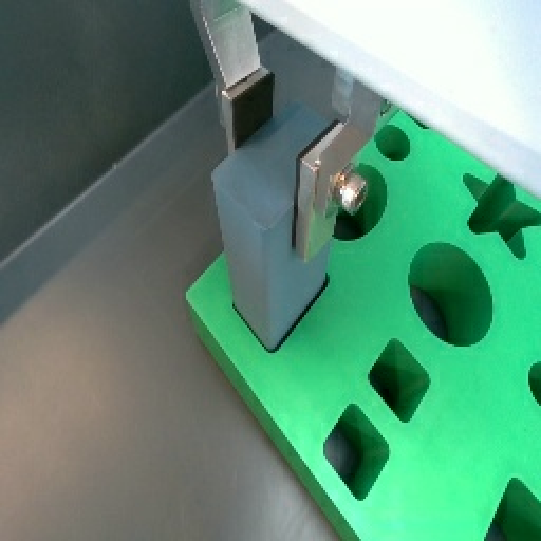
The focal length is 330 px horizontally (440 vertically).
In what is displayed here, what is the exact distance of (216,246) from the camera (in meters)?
0.26

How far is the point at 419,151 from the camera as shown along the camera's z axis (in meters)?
0.24

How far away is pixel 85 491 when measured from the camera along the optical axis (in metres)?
0.20

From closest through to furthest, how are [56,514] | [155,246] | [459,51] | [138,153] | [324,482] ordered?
[459,51], [324,482], [56,514], [155,246], [138,153]

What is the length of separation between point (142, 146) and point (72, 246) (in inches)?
3.38

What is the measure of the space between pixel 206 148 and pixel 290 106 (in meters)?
0.16

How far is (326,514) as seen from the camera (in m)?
0.18

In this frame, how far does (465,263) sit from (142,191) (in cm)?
24.3

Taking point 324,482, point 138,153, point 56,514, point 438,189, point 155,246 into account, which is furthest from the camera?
point 138,153

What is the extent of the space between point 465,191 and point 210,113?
216 mm

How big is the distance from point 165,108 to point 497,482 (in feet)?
1.01

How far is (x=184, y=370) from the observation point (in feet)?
0.74

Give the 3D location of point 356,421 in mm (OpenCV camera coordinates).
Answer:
(52, 64, 186)

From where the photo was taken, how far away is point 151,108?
28.2 cm

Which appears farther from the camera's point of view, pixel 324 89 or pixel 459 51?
pixel 324 89

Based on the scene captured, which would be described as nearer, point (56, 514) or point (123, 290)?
point (56, 514)

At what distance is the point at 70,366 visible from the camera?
0.22m

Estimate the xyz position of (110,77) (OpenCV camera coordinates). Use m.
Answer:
(-0.117, -0.110, 0.249)

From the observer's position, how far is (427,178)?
0.23 metres

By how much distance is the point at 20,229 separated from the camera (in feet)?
0.79

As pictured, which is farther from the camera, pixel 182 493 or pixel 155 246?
pixel 155 246

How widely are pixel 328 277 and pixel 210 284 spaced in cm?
7.0

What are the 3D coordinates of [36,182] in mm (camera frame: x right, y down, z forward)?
(-166, -48, 238)
